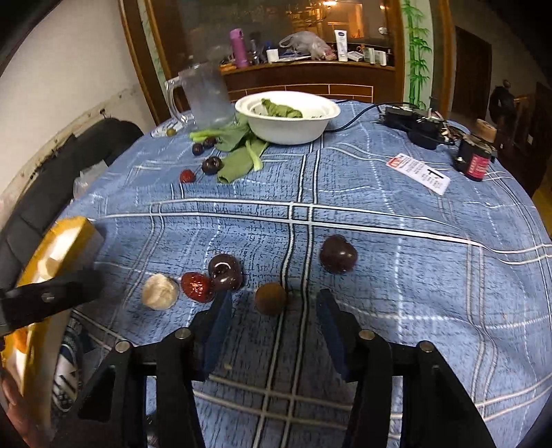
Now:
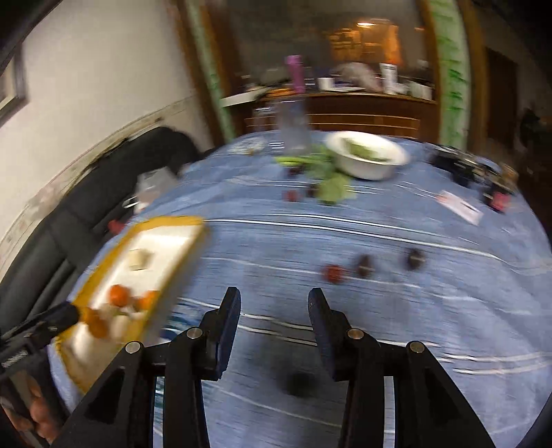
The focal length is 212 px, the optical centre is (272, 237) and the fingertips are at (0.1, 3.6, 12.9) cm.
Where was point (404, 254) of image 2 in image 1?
[315, 245]
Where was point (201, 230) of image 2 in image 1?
[85, 231]
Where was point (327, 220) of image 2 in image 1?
[214, 203]
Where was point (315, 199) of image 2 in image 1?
[214, 176]
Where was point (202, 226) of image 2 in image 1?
[85, 226]
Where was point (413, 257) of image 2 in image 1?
[325, 251]
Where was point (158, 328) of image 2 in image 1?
[56, 345]
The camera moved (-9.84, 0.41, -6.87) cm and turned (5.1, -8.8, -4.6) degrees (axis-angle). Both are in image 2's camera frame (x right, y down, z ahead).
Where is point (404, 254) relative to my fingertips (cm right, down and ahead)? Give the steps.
Same point in image 1: (315, 245)
Lens distortion: too large to triangulate
Estimated depth ≈ 22.3 cm
Right of the camera ≈ 16.2 cm
Down from the camera ≈ 2.0 cm
Offset = (right, down, depth) − fingertips = (16.2, 2.0, 22.3) − (0.1, 3.6, 12.9) = (16.1, -1.6, 9.4) cm
Would closing now pinch that exact spot? no
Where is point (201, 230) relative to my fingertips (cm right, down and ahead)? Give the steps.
Same point in image 1: (85, 231)
Lens distortion: too large to triangulate
Estimated depth ≈ 29.0 cm
Right of the camera ≈ -10.0 cm
Down from the camera ≈ -1.0 cm
Offset = (right, down, depth) − fingertips = (-10.0, -1.0, 29.0) − (0.1, 3.6, 12.9) = (-10.1, -4.6, 16.1) cm
Would closing now pinch that exact spot? no
